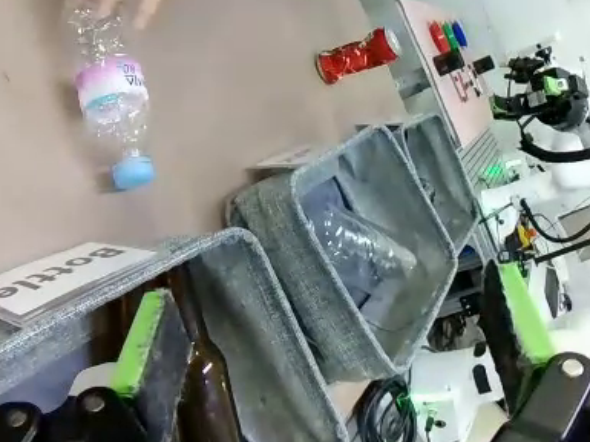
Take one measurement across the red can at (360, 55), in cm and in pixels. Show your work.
Actual span ≈ 13.0 cm
Endpoints: (319, 73), (397, 40)
Span in the image = √((397 − 319)² + (73 − 40)²) = 85 px
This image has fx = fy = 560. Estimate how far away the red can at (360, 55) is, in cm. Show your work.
Distance = focal length × actual span ÷ span in the image = 560 × 13.0 ÷ 85 = 85.6 cm
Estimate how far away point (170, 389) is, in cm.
11.5
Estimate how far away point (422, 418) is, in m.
0.928
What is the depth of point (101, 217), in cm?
40.5
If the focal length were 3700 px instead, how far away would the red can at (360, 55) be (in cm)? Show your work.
Distance = focal length × actual span ÷ span in the image = 3700 × 13.0 ÷ 85 = 565.9 cm
